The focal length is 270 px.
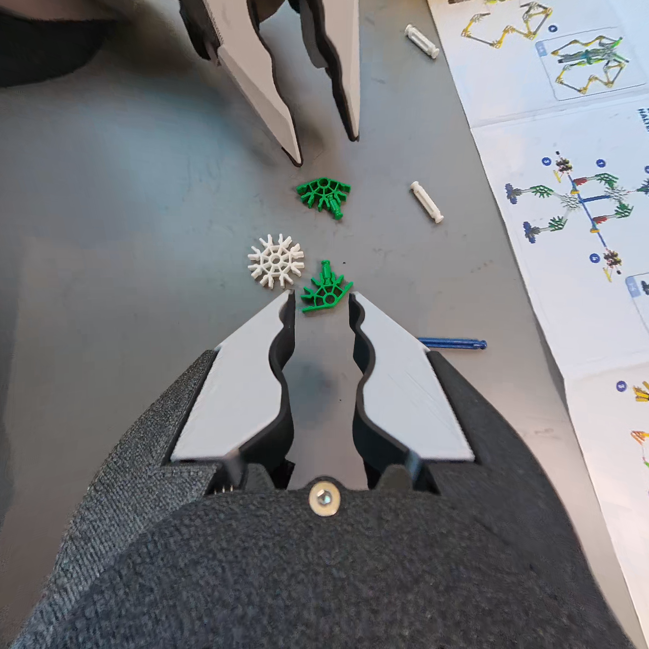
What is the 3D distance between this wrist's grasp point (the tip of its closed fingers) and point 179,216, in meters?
0.130

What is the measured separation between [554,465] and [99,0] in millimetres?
471

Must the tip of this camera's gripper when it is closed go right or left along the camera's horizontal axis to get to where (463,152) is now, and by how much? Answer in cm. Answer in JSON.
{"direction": "right", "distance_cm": 10.3}

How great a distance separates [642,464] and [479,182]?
20.4cm

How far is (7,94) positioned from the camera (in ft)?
0.716

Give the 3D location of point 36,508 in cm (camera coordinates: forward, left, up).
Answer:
(16.2, 17.2, -11.0)

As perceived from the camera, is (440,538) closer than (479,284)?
Yes

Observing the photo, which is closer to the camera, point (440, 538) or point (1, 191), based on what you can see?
point (440, 538)

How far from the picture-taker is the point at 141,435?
0.067 m

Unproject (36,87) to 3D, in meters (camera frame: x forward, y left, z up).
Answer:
(0.219, 0.232, 0.191)

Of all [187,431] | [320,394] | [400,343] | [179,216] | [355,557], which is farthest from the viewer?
[179,216]

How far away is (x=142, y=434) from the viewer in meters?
0.067

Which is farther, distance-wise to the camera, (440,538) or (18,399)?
(18,399)

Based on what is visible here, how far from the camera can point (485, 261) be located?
0.186m

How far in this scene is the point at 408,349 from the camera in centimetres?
9.7

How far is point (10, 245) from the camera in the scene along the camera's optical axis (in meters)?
0.194

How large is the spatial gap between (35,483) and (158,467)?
18.5 centimetres

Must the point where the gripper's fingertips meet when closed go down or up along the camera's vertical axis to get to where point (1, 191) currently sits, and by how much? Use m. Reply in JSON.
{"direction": "up", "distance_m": 0.084}

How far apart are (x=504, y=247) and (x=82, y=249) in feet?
0.970

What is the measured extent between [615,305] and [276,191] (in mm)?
241

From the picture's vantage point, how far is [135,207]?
0.650 feet

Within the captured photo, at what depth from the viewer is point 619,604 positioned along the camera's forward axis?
14.9cm

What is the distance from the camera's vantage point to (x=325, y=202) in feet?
0.631

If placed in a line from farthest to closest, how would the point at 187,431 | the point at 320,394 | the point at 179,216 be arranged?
the point at 179,216 > the point at 320,394 > the point at 187,431

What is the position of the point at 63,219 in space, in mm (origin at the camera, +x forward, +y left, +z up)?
(197, 189, 76)

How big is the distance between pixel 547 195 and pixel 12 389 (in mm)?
384

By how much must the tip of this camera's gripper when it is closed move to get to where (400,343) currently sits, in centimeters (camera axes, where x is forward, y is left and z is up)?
(-5.3, -2.8, -2.2)
